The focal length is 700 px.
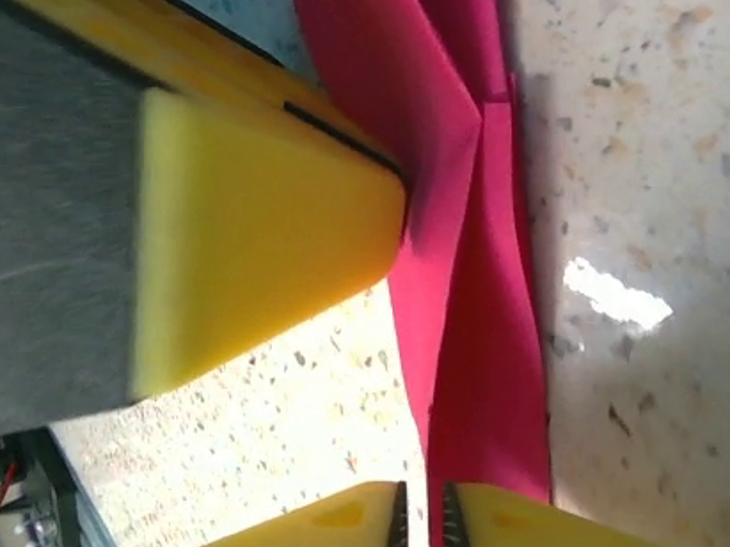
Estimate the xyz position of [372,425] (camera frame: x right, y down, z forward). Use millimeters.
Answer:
(1, 29, 133)

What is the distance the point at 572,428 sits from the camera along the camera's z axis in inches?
3.66

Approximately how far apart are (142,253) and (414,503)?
0.248 ft

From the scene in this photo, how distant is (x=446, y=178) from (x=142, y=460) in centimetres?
21.0

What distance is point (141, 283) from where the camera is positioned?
7.6 centimetres

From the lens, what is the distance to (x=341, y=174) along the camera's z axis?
0.09m

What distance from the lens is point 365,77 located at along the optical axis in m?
0.11

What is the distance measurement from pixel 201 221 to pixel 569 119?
0.146 ft

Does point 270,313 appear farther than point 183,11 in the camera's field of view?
No

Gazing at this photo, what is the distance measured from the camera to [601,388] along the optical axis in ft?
0.29

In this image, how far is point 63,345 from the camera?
0.08 metres

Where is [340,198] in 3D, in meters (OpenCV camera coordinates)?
(-0.003, -0.009, 0.087)

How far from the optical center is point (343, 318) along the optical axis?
0.436 ft

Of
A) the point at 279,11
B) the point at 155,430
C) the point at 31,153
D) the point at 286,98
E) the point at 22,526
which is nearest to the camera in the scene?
the point at 31,153

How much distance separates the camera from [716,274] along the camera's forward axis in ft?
0.23

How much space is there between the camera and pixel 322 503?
83 mm

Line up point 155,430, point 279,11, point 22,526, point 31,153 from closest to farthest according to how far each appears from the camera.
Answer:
1. point 31,153
2. point 279,11
3. point 155,430
4. point 22,526

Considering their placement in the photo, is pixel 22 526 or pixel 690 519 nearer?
pixel 690 519

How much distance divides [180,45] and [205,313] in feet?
0.14

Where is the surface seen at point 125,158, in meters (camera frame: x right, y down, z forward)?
(-0.024, -0.012, 0.071)

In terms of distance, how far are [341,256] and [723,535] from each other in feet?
0.19

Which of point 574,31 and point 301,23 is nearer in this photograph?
point 574,31

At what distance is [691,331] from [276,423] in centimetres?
11.1
